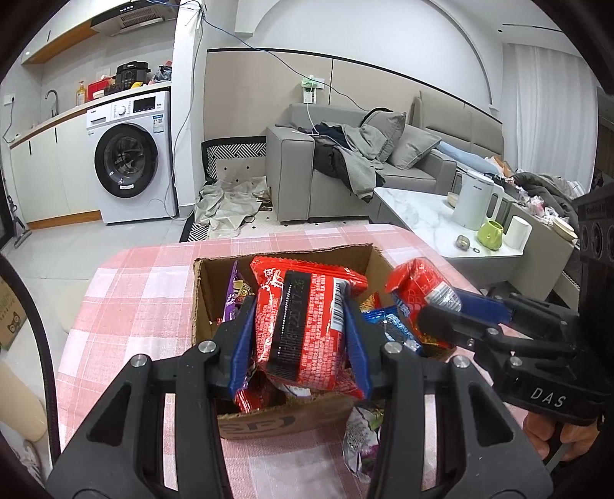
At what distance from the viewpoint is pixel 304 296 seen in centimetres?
11.2

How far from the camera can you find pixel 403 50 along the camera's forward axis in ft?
6.795

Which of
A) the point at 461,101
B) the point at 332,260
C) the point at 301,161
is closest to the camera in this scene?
the point at 332,260

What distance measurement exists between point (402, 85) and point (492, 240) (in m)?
2.479

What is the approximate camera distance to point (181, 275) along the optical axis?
0.444 meters

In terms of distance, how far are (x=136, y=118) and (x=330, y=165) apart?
1.585m

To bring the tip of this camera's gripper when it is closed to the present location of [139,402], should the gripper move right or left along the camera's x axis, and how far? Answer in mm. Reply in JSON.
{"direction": "left", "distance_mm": 49}

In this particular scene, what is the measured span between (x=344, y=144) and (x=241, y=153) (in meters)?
1.126

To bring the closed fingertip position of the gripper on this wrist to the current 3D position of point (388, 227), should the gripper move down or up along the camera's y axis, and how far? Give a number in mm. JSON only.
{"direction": "up", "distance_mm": 80}

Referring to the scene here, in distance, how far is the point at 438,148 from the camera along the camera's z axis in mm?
2364

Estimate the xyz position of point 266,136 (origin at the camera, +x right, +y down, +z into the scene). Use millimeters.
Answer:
(-336, -1055, 2215)

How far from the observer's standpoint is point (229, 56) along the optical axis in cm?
187.3

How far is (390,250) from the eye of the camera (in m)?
0.609

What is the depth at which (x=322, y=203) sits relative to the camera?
1.586m

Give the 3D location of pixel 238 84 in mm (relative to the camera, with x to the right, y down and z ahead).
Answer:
(-662, -1672, 2064)

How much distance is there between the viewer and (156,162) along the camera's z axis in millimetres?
1577

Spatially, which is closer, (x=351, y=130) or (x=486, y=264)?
(x=486, y=264)

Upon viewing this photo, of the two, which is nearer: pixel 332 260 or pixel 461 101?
pixel 332 260

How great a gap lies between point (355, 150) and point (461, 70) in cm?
275.3

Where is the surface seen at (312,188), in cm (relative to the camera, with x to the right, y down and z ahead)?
(7.8, -34.3, 152.6)

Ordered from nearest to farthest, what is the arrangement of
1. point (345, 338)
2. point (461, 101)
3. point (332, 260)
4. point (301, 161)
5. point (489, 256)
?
point (345, 338) < point (332, 260) < point (489, 256) < point (301, 161) < point (461, 101)

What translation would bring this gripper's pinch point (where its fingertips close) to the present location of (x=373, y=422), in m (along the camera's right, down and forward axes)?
(0.069, 0.134, 0.035)

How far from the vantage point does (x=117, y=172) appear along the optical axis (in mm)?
1563

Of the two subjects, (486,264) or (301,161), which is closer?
(486,264)

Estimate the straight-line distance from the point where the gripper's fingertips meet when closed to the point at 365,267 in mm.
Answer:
244

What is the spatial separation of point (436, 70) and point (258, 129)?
263.0 centimetres

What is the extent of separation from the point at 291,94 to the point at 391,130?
1144mm
